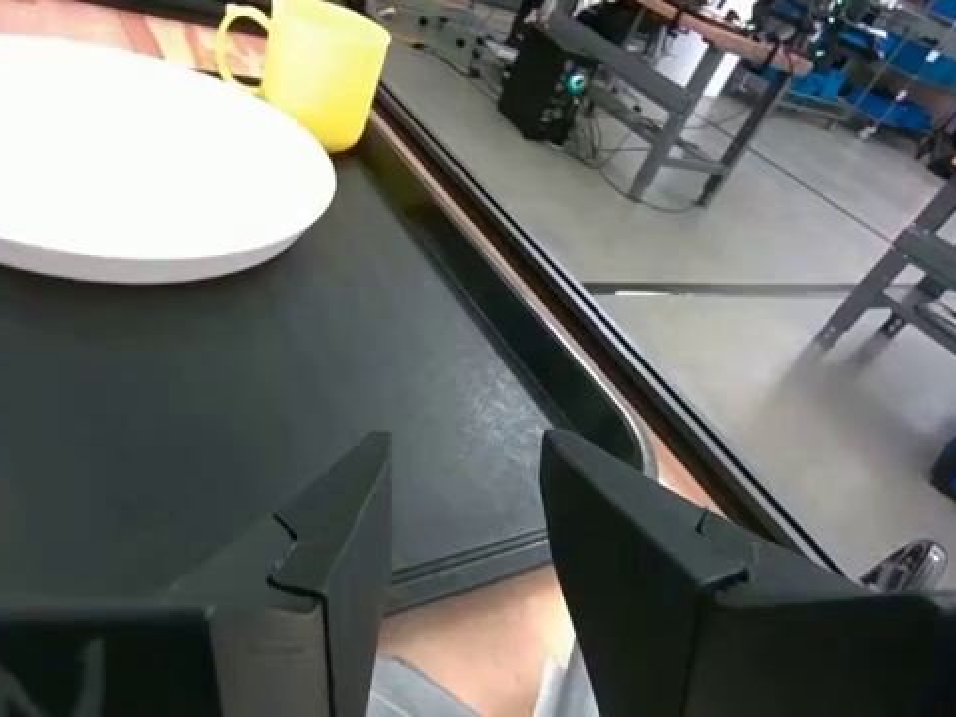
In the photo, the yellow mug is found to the left of the gripper.
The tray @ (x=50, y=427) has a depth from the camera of 24cm.
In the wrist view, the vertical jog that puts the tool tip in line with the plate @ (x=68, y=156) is 3cm up.
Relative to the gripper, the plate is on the left.
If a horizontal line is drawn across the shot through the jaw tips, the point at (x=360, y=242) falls above it.
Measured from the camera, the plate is 38cm away.
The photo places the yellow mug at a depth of 45cm.
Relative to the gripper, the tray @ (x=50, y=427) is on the left.
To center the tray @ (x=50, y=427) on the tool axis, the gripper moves 15cm left and 5cm down.
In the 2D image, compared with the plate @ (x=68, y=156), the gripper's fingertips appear lower.
